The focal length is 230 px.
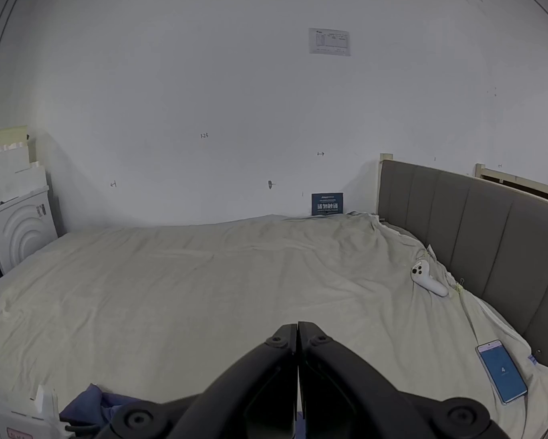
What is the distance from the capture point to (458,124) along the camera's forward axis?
1.049 metres

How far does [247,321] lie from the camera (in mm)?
481

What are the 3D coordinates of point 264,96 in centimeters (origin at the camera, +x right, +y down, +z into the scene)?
(-6.1, -62.5, 105.8)

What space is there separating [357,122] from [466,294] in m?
0.990

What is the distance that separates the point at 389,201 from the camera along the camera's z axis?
3.166 feet

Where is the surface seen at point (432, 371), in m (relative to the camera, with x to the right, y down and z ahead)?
(0.277, 0.277, 0.279)

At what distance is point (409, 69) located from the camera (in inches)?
38.31

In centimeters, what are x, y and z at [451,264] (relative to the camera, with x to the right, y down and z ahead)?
(51.7, 13.1, 52.1)

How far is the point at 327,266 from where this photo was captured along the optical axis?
66.8 centimetres

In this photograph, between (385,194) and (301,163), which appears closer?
(385,194)

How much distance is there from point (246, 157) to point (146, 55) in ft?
2.886

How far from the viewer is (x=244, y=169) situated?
1174 mm

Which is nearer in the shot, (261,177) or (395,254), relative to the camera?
(395,254)

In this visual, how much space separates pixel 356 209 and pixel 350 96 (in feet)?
2.058

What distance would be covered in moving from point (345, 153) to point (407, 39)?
84.2 cm

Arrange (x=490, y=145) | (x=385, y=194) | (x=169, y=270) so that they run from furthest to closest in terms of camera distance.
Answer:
(x=490, y=145) > (x=385, y=194) > (x=169, y=270)

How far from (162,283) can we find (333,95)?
113.8cm

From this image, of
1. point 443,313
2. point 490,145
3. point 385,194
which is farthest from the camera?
point 490,145

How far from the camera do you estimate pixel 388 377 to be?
0.979ft

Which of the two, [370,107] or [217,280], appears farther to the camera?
[370,107]

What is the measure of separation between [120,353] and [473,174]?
6.485ft

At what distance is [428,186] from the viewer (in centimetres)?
66.1

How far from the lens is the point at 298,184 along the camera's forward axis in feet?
3.933
